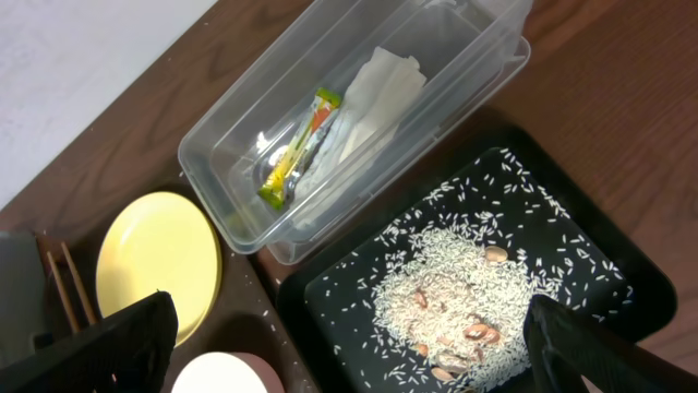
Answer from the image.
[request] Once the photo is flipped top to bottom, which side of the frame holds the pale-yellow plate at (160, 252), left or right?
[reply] left
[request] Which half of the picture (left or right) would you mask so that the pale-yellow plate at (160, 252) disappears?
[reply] left
